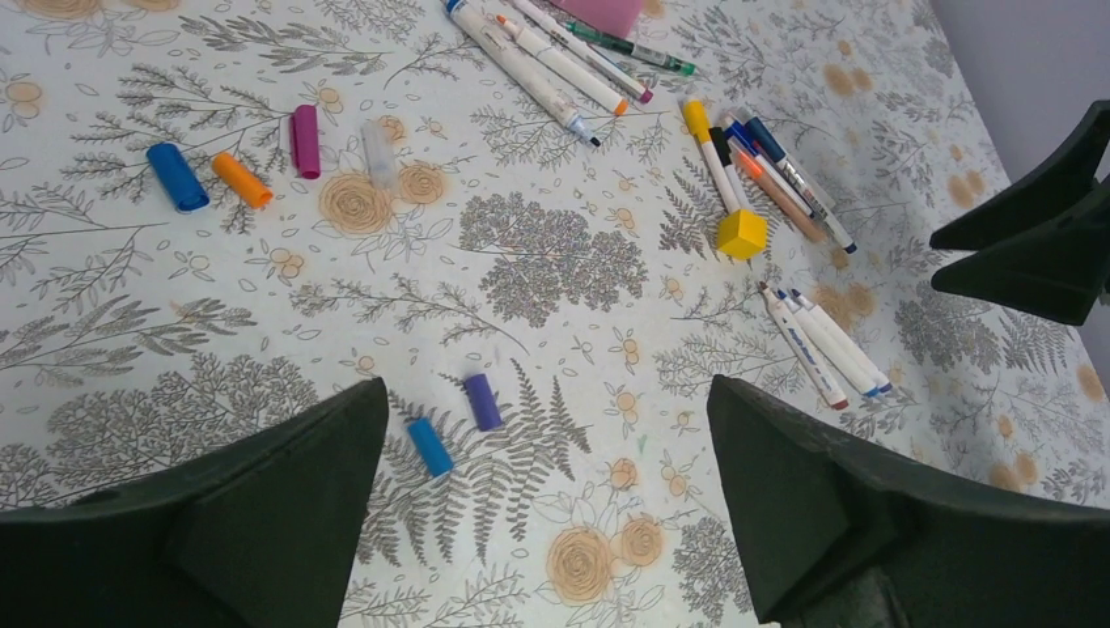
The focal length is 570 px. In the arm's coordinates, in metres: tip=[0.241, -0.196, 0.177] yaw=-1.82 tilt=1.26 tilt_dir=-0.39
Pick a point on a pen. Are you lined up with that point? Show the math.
Pen: at (495, 46)
Where the gripper would land if lowered straight down: (425, 456)
Error right in the picture ≈ 0.022 m
Error up in the picture ≈ 0.275 m
Picture right, in the arm's axes = (cos(yaw), sin(yaw)) = (cos(-1.82), sin(-1.82)) = (-0.247, -0.969)
Picture up, in the arm's axes = (-sin(yaw), cos(yaw)) = (0.969, -0.247)
Move = error right * picture right + error up * picture up = 0.022 * (-0.247, -0.969) + 0.275 * (0.969, -0.247) = (0.261, -0.089) m
Target = tip + move = (0.241, -0.196) + (0.261, -0.089) = (0.502, -0.285) m
Length of the move = sqrt(0.261^2 + (-0.089)^2) = 0.276 m
Lined up (within 0.02 m)? 0.276 >= 0.02, so no
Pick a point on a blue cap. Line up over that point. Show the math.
Blue cap: at (174, 173)
Where the gripper would land if lowered straight down: (425, 456)
Error right in the picture ≈ -0.136 m
Error up in the picture ≈ 0.127 m
Picture right, in the arm's axes = (cos(yaw), sin(yaw)) = (cos(-1.82), sin(-1.82)) = (-0.247, -0.969)
Picture up, in the arm's axes = (-sin(yaw), cos(yaw)) = (0.969, -0.247)
Move = error right * picture right + error up * picture up = -0.136 * (-0.247, -0.969) + 0.127 * (0.969, -0.247) = (0.157, 0.100) m
Target = tip + move = (0.241, -0.196) + (0.157, 0.100) = (0.398, -0.096) m
Length of the move = sqrt(0.157^2 + 0.100^2) = 0.186 m
Lined up before the move (within 0.02 m)? 0.186 >= 0.02, so no
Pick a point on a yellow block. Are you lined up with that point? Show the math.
Yellow block: at (741, 229)
Where the gripper would land if lowered straight down: (425, 456)
Error right in the picture ≈ 0.208 m
Error up in the picture ≈ 0.168 m
Picture right, in the arm's axes = (cos(yaw), sin(yaw)) = (cos(-1.82), sin(-1.82)) = (-0.247, -0.969)
Picture up, in the arm's axes = (-sin(yaw), cos(yaw)) = (0.969, -0.247)
Move = error right * picture right + error up * picture up = 0.208 * (-0.247, -0.969) + 0.168 * (0.969, -0.247) = (0.111, -0.243) m
Target = tip + move = (0.241, -0.196) + (0.111, -0.243) = (0.352, -0.439) m
Length of the move = sqrt(0.111^2 + (-0.243)^2) = 0.267 m
Lined up (within 0.02 m)? 0.267 >= 0.02, so no
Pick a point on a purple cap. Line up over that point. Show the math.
Purple cap: at (303, 123)
Where the gripper would land if lowered straight down: (425, 456)
Error right in the picture ≈ -0.085 m
Error up in the picture ≈ 0.175 m
Picture right, in the arm's axes = (cos(yaw), sin(yaw)) = (cos(-1.82), sin(-1.82)) = (-0.247, -0.969)
Picture up, in the arm's axes = (-sin(yaw), cos(yaw)) = (0.969, -0.247)
Move = error right * picture right + error up * picture up = -0.085 * (-0.247, -0.969) + 0.175 * (0.969, -0.247) = (0.191, 0.039) m
Target = tip + move = (0.241, -0.196) + (0.191, 0.039) = (0.432, -0.157) m
Length of the move = sqrt(0.191^2 + 0.039^2) = 0.195 m
Lined up before the move (within 0.02 m)? 0.195 >= 0.02, so no
